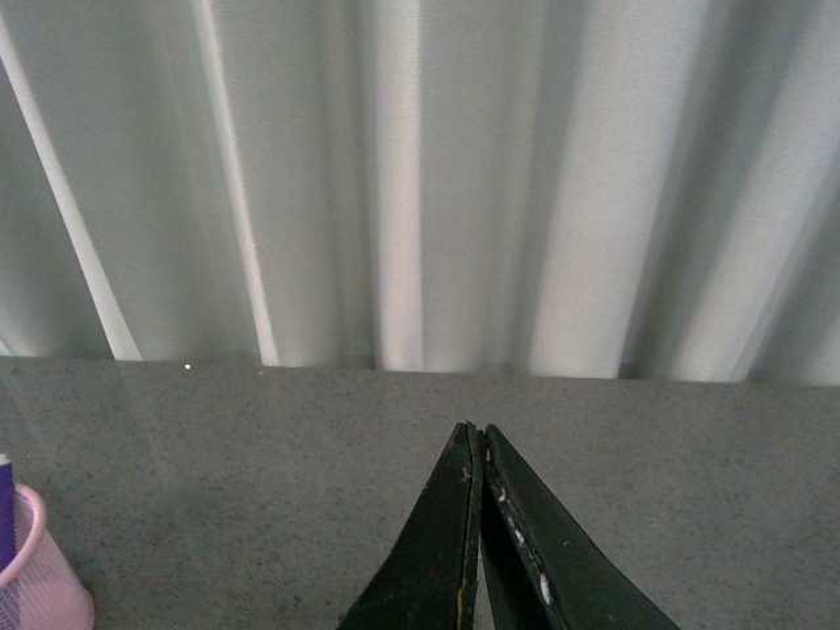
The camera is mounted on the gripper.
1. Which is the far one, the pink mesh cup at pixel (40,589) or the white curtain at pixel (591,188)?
The white curtain.
